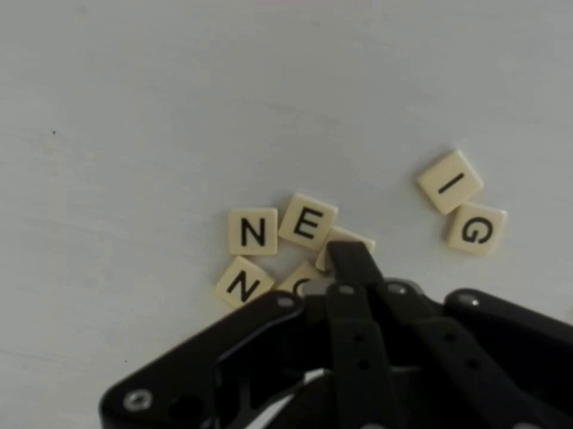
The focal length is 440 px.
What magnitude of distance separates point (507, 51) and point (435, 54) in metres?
0.03

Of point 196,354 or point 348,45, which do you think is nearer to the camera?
point 196,354

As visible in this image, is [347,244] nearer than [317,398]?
No

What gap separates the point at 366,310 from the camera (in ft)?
0.39

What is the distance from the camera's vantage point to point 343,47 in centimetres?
15.5

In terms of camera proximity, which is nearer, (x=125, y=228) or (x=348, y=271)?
(x=348, y=271)

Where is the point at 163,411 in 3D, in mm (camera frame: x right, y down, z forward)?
(-23, 38, 82)

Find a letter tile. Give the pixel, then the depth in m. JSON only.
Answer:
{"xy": [348, 236], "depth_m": 0.173}

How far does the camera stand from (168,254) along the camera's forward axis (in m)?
0.17

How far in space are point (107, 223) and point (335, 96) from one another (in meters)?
0.10

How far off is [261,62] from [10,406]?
0.18 m

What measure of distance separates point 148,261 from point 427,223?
0.11 metres

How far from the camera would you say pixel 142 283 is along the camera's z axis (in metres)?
0.18

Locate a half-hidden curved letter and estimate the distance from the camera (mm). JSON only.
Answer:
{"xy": [301, 279], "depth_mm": 176}

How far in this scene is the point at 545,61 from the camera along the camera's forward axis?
159mm

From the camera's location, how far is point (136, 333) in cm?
18.3

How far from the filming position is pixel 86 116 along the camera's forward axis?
15.8cm

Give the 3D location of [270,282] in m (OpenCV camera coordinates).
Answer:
(-0.007, 0.027, 0.176)

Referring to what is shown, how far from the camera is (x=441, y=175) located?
165 mm
